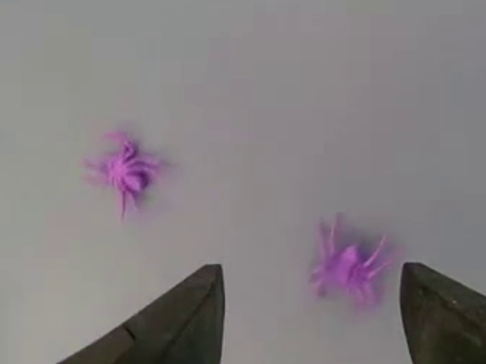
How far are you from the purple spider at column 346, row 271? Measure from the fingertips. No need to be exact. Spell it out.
Six centimetres.

